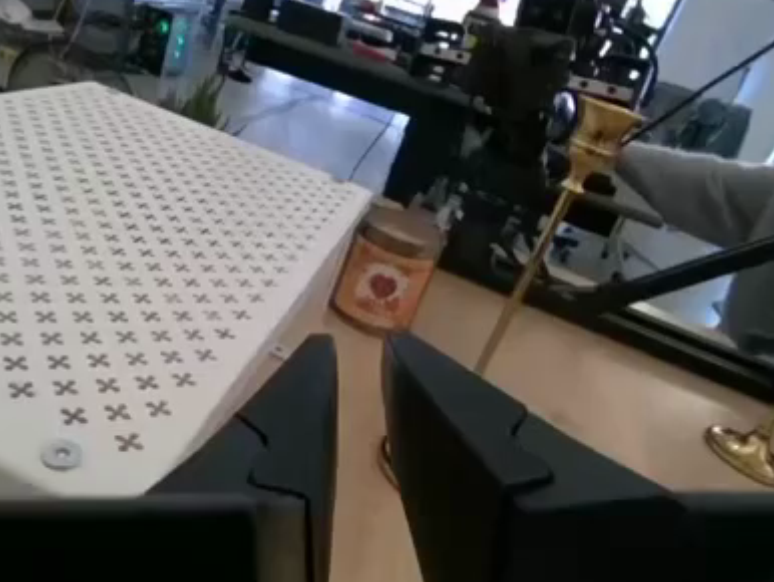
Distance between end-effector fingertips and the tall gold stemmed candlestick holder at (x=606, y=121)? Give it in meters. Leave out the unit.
0.251
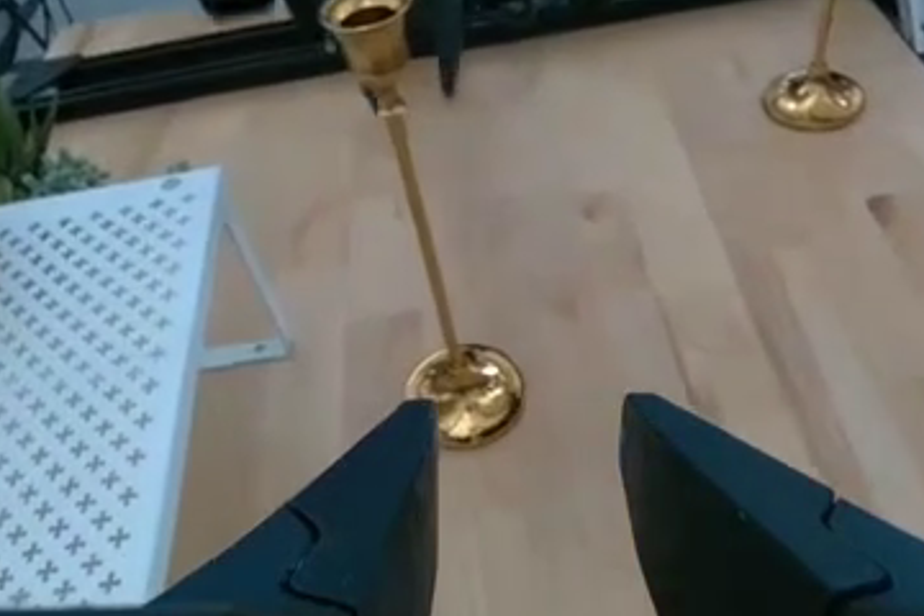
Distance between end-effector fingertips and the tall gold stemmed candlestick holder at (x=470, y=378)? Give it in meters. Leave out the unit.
0.338
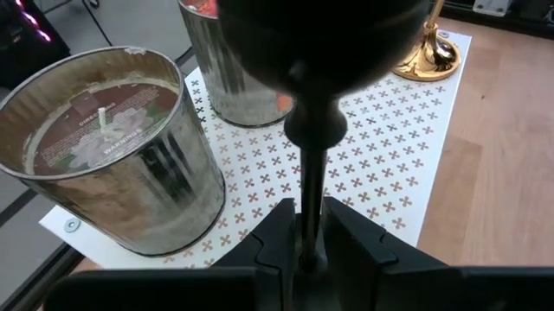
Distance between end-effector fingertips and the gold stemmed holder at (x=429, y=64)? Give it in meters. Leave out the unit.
0.192
